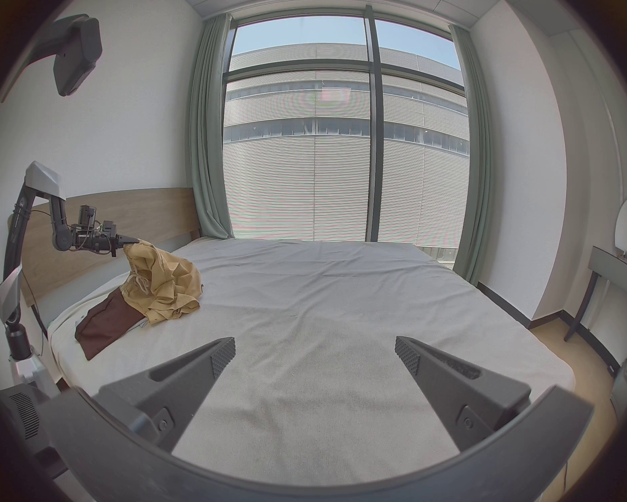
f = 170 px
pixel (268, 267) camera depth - 90.1 cm.
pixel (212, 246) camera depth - 124.9 cm.
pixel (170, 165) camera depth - 109.8 cm.
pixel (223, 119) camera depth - 126.3 cm.
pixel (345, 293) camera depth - 66.3 cm.
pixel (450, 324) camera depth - 43.8 cm.
